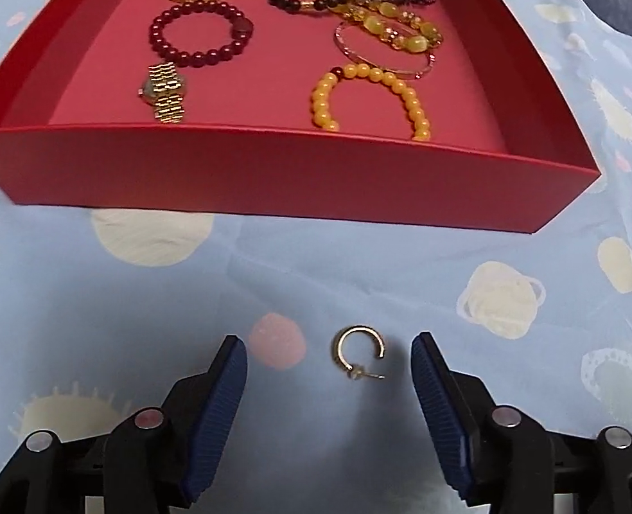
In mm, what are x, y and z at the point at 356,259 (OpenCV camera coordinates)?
(15, 1, 148)

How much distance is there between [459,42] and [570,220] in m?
0.140

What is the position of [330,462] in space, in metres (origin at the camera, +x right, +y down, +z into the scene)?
(0.004, 0.067, 0.116)

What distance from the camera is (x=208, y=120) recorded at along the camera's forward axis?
0.166m

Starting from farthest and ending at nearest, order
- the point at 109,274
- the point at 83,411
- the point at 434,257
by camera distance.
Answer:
the point at 434,257
the point at 109,274
the point at 83,411

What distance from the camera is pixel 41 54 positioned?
0.131 m

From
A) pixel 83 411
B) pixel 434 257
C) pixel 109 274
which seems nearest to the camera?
pixel 83 411

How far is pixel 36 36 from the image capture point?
0.403 feet

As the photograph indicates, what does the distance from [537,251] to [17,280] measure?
0.223 meters

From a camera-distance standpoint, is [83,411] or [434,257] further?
[434,257]

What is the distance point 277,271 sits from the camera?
0.141m

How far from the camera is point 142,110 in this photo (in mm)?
163

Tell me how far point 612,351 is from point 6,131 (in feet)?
0.856

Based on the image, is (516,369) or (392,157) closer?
(392,157)

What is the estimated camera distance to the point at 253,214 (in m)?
0.147

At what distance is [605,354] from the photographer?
0.145 metres

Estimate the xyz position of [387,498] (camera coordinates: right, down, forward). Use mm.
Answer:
(23, 81, 113)

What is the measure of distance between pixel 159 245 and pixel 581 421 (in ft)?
0.612

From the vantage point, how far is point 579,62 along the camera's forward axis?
249mm

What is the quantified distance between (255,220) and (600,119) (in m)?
0.255

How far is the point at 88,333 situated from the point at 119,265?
0.091 feet

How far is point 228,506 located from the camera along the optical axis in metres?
0.105
